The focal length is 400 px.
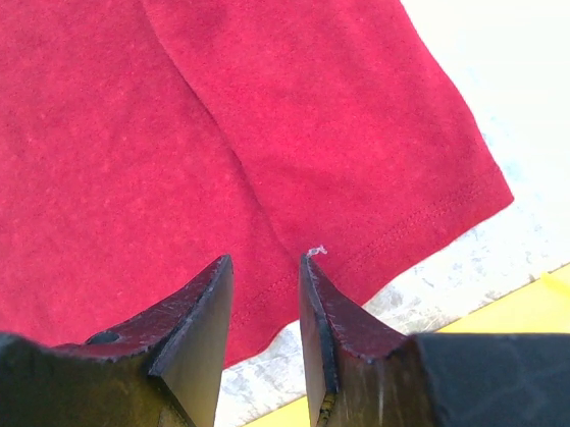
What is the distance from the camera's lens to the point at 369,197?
0.219m

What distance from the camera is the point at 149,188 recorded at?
0.208 m

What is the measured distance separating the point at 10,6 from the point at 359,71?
0.166m

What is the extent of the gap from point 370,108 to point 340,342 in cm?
15.7

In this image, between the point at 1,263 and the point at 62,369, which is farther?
the point at 1,263

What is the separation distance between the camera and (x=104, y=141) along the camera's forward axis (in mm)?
200

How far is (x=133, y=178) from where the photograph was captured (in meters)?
0.206

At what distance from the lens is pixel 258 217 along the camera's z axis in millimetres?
219

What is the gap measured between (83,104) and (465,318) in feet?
0.816

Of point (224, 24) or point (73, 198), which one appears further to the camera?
point (73, 198)

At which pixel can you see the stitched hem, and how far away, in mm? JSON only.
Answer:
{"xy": [423, 218], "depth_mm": 226}

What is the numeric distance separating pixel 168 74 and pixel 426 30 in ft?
0.445

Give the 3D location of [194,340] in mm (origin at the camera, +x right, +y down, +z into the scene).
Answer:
(-21, 29, 91)

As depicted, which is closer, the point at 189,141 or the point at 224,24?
the point at 224,24

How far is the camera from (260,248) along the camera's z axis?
0.222 metres

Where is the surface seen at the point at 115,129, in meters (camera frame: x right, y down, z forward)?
(-0.085, -0.042, 0.199)

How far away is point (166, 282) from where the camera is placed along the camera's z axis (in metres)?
0.220

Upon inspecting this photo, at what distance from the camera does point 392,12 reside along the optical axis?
0.197 m
